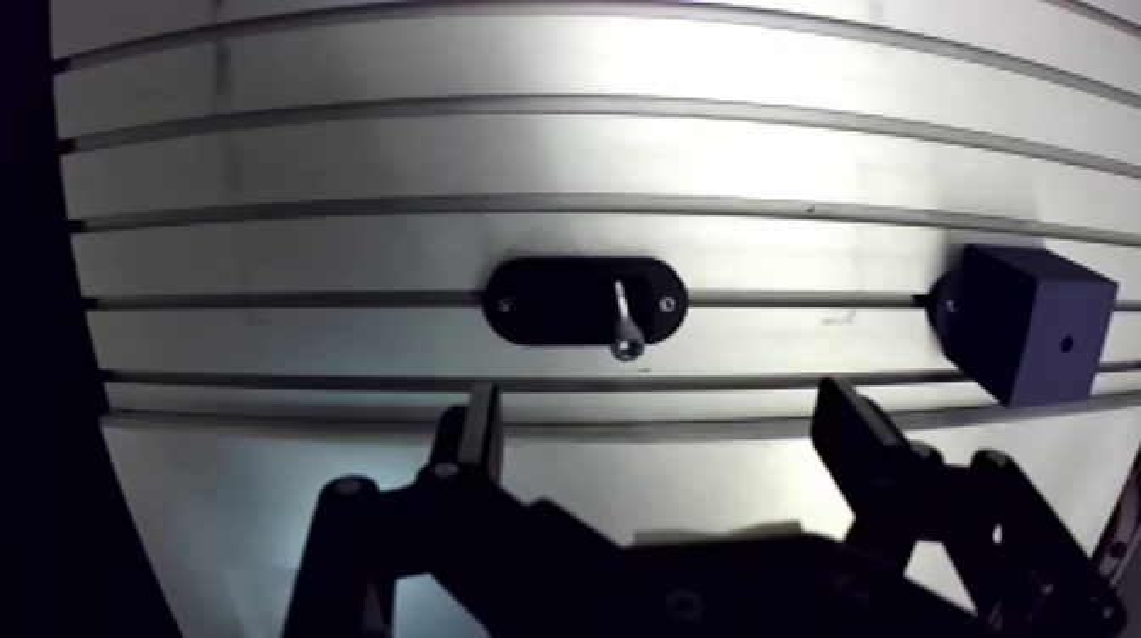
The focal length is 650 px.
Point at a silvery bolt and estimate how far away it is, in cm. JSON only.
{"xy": [625, 323], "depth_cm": 29.7}
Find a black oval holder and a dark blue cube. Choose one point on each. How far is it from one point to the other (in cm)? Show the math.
Black oval holder: pixel (561, 302), depth ≈ 32.3 cm
Dark blue cube: pixel (1024, 323), depth ≈ 27.6 cm
Offset across the image ≈ 24.5 cm
Depth offset = 32.3 - 27.6 = 4.7 cm
Straight-line distance = sqrt(offset across the image^2 + depth offset^2) = sqrt(24.5^2 + 4.7^2) = 24.9 cm
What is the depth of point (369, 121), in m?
0.305
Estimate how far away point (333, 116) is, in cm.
30.8
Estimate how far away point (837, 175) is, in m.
0.315
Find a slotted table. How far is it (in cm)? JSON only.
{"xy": [508, 151], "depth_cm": 31.2}
